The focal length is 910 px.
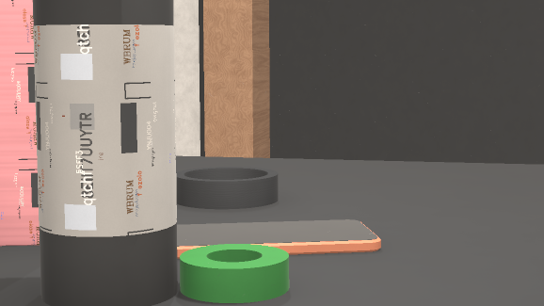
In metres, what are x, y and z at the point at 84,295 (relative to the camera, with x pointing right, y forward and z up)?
(-0.099, 0.482, -0.075)

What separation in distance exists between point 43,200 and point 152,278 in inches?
2.82

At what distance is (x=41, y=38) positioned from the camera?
1.567 ft

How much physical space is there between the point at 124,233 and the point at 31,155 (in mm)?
183

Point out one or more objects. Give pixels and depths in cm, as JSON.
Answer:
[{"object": "phone", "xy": [283, 235], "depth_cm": 63.0}]

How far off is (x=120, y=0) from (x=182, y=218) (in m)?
0.30

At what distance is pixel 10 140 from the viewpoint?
63.2 cm

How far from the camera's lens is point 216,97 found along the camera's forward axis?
219.4 cm

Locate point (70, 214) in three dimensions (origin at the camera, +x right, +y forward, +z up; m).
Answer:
(-0.106, 0.478, -0.032)

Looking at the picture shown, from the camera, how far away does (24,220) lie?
639mm

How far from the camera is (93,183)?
18.65 inches

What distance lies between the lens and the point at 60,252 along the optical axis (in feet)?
1.59

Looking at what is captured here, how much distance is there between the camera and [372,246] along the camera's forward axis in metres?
0.61

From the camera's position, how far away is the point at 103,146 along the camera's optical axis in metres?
0.47
